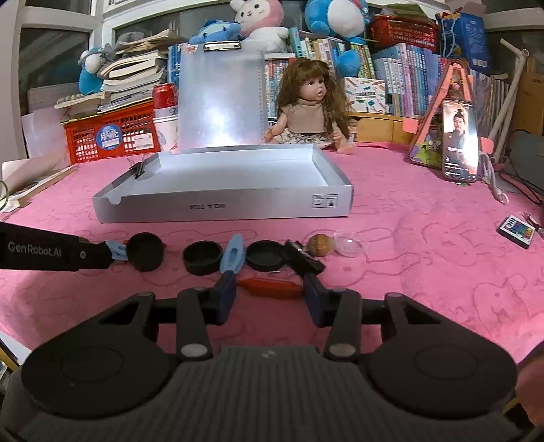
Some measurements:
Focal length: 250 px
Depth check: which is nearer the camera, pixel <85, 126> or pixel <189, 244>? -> pixel <189, 244>
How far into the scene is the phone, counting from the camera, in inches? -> 14.7
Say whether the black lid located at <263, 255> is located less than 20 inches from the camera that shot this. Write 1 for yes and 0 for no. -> 1
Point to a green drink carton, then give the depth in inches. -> no green drink carton in view
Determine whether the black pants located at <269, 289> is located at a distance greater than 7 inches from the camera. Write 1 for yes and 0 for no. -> no black pants visible
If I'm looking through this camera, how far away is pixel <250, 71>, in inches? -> 23.0
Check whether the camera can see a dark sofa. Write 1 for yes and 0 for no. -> 0
